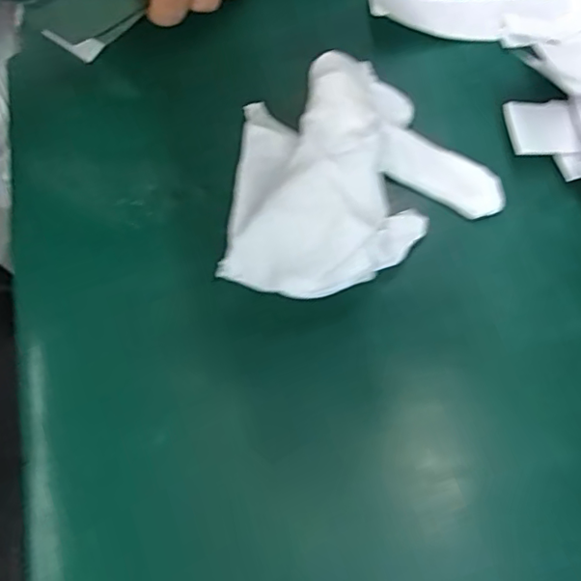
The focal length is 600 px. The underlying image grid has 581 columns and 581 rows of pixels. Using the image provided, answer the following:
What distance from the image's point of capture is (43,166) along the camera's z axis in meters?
0.27

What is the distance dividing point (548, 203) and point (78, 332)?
0.20 metres

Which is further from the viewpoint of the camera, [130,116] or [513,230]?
[130,116]

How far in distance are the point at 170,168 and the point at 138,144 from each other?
0.066 feet

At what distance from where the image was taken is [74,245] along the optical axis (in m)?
0.27

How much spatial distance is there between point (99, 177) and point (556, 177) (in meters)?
0.20

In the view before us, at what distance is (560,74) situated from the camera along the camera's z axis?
0.25 m

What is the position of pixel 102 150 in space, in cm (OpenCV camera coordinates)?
(-8.5, -6.4, 27.4)

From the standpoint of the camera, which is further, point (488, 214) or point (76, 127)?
point (76, 127)

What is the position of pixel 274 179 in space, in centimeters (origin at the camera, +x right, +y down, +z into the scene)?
(-0.7, -4.6, 24.5)

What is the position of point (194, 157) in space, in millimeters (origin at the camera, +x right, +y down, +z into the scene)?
(-43, -60, 268)

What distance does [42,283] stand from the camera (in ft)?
0.86

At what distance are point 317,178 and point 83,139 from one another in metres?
0.12

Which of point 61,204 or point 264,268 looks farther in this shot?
point 61,204

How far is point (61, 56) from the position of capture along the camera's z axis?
0.915ft

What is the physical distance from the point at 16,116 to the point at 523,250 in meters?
0.23

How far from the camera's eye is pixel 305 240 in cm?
22.5

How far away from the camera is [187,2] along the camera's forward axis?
25.5cm

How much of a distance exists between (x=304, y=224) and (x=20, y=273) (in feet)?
0.40

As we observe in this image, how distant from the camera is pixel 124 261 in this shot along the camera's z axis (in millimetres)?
265

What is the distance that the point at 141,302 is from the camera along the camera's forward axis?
0.868ft
